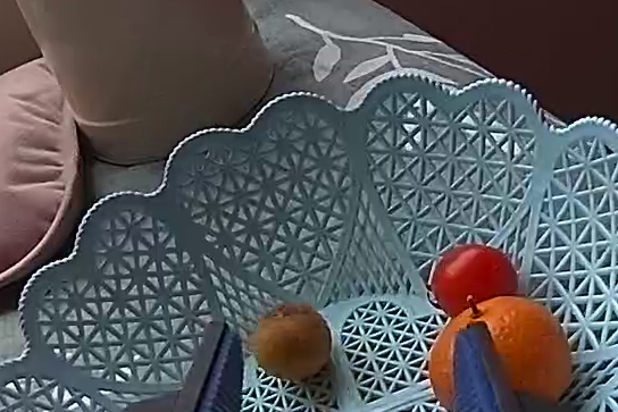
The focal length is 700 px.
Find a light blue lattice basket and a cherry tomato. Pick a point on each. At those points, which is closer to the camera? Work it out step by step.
Light blue lattice basket: at (320, 206), depth ≈ 26.1 cm
Cherry tomato: at (472, 272), depth ≈ 20.8 cm
Comparison: 20.8 < 26.1
Answer: cherry tomato
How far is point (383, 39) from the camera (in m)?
0.41
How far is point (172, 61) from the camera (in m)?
0.36
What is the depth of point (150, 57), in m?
0.35
